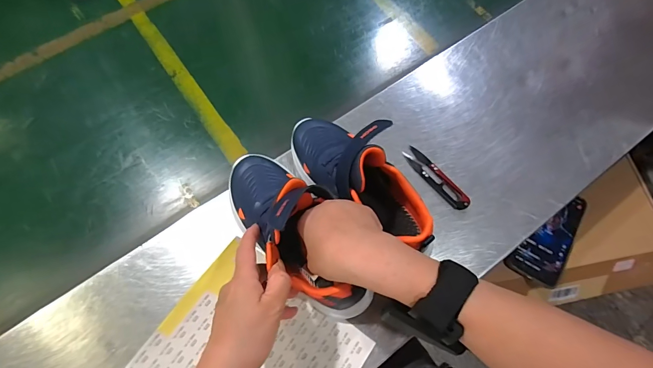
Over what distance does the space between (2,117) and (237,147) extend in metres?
0.320

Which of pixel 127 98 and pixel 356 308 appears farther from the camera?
pixel 127 98

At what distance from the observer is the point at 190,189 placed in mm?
457

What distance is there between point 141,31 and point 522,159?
1.927 ft

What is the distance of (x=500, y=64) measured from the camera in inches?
20.01

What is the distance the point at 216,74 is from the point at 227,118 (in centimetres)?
7.9

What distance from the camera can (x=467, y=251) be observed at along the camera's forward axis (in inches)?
16.75

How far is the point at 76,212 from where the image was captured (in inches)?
17.21

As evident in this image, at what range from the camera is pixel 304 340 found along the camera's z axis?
38.1 cm

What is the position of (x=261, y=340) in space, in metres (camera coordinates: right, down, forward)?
(-0.051, 0.123, 0.272)

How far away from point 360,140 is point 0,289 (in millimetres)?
461

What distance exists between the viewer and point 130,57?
0.519 m

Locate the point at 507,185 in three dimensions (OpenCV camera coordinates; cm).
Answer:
(23.5, 0.2, 44.8)

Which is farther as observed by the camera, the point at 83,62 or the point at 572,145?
the point at 83,62

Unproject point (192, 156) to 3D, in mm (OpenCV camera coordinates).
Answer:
(-185, -38, 476)

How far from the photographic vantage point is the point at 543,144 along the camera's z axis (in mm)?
465

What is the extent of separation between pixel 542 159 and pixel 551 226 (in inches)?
5.90

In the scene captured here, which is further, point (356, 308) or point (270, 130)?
point (270, 130)

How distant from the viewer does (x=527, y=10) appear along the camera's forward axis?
1.750ft

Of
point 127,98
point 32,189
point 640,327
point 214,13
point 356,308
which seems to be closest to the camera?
point 356,308

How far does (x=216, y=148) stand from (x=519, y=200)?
1.337ft

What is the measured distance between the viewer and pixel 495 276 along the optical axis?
54.2 centimetres

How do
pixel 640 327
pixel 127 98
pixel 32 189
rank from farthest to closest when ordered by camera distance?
pixel 640 327, pixel 127 98, pixel 32 189
